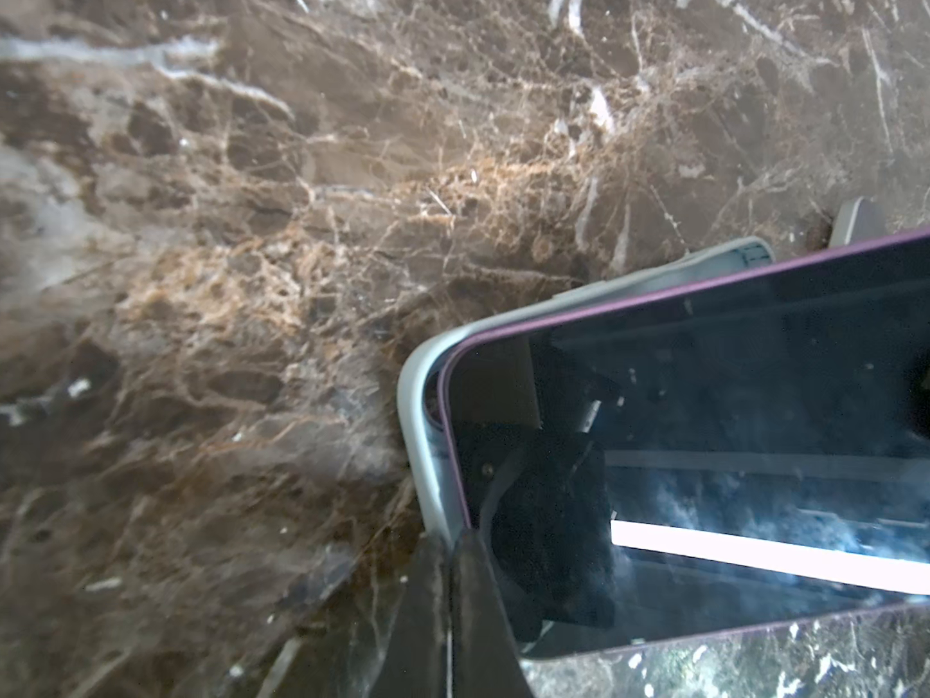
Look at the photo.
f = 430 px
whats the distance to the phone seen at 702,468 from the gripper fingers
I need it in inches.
2.3 inches
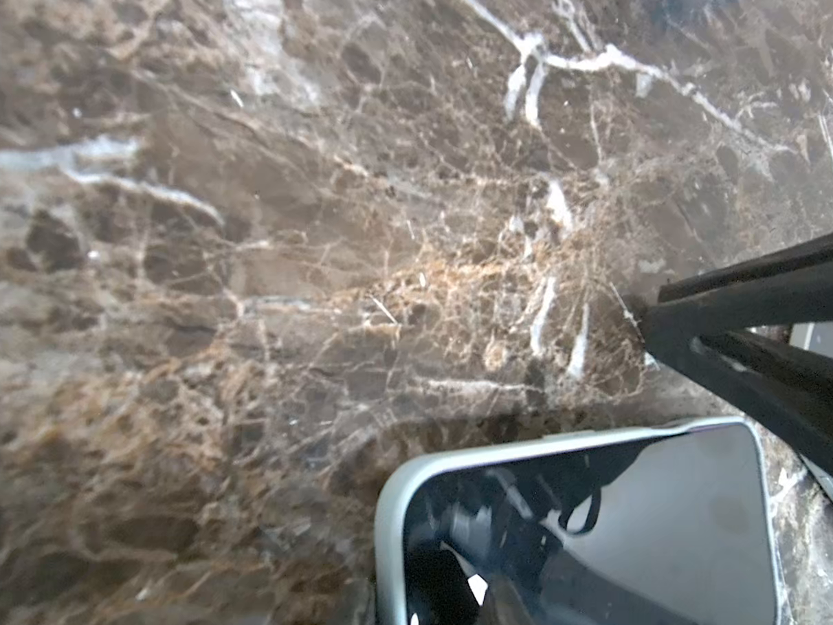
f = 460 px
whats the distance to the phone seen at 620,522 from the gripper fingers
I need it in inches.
2.4 inches
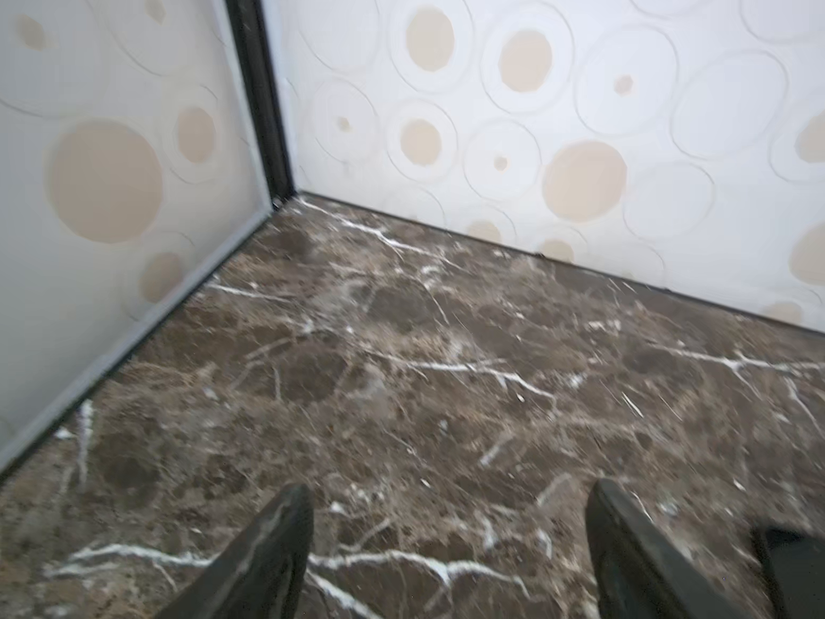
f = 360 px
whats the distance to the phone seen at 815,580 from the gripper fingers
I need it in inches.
14.9 inches
